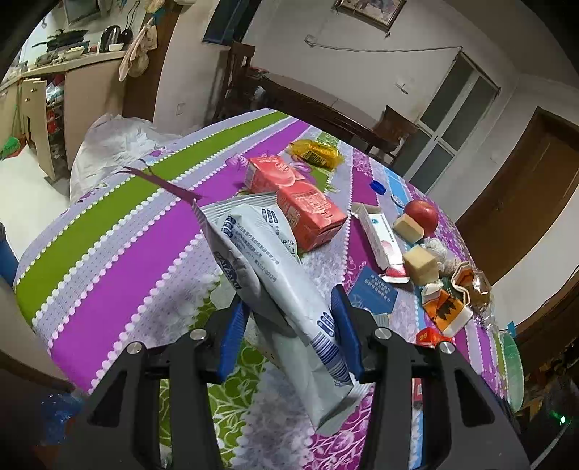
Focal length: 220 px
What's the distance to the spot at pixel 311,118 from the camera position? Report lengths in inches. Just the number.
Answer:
49.0
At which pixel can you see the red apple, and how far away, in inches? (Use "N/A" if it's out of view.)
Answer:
422,213, 15.0 inches
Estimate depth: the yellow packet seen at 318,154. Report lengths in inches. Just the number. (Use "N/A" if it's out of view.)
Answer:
16.7
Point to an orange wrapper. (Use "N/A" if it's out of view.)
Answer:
445,307
